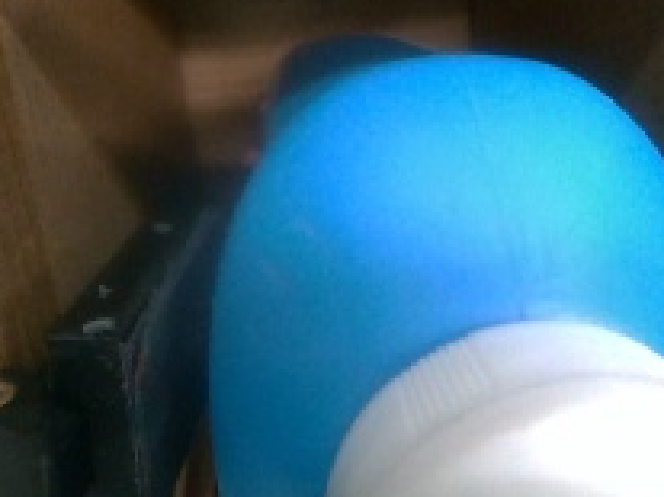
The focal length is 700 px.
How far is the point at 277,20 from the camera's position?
0.693ft

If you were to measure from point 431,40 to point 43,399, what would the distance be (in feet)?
0.593

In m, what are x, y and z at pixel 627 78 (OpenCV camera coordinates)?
(0.045, -0.026, 0.103)

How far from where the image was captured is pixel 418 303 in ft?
0.209

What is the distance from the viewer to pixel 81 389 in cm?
6.8

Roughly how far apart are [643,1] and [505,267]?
2.15 inches

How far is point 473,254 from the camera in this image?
0.208 feet

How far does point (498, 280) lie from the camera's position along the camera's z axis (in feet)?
0.208

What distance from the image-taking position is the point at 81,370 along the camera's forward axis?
2.67 inches

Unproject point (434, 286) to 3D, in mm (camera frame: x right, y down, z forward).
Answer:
(9, 3, 63)

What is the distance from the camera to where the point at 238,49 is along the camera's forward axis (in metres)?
0.213

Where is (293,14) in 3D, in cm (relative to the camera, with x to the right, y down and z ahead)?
(-1.2, -7.2, 21.1)

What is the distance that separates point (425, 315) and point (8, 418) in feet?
0.124

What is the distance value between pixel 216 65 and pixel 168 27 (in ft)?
0.074

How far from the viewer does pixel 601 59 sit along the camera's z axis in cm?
11.5

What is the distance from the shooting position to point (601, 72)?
11.6 centimetres
